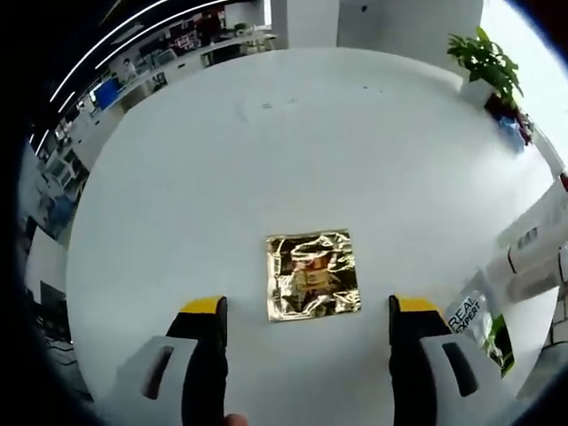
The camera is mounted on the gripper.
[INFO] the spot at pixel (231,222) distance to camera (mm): 151
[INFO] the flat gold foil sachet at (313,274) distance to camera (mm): 129
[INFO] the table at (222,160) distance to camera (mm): 190
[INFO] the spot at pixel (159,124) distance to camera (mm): 264
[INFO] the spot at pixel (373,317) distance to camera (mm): 112
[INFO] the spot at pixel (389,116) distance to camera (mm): 238
